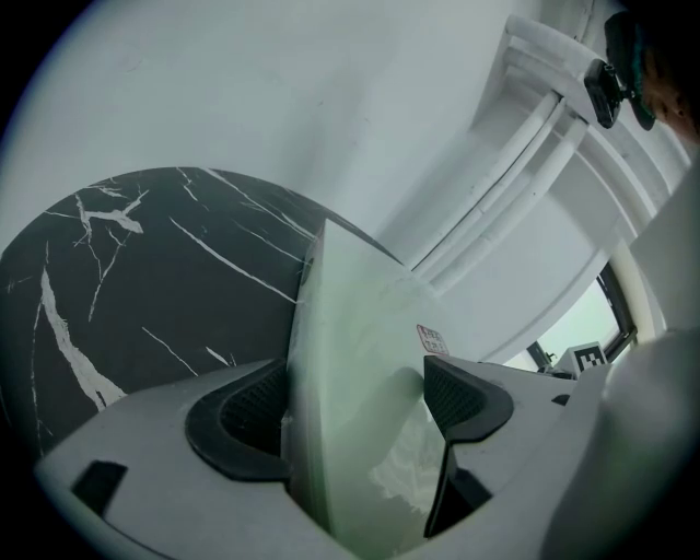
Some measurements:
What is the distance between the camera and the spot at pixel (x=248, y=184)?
26.9 cm
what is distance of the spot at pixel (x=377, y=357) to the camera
9.5 cm
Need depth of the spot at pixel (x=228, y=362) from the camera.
8.4 cm
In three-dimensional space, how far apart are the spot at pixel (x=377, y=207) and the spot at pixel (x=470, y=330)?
84.3 cm
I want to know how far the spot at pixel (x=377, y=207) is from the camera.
74.0 cm
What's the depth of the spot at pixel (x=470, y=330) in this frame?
80.0 cm
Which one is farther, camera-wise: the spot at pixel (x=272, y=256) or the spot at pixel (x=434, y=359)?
the spot at pixel (x=272, y=256)
